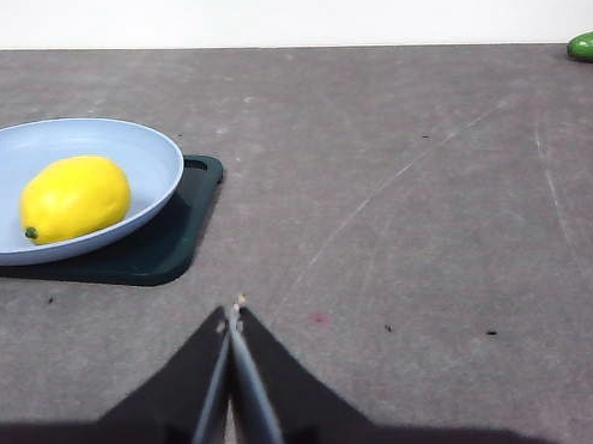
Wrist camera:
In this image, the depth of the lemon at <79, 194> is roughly 33 cm.
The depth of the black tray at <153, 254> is 35 cm.
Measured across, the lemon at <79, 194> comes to 7 cm.
